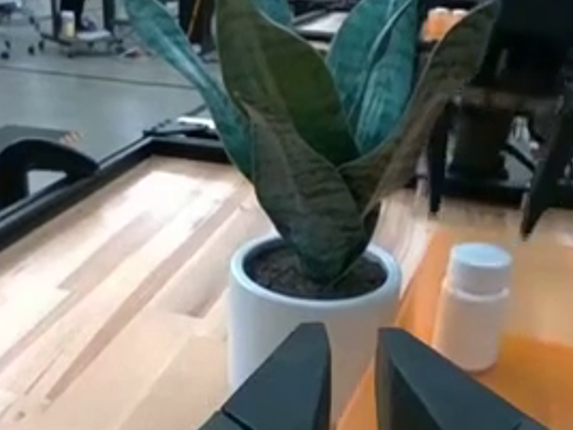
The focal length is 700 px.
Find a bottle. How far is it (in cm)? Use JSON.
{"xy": [475, 306], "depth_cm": 40.7}
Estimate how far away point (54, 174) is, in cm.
65.7
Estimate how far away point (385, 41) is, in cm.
34.6
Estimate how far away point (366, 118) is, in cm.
34.3
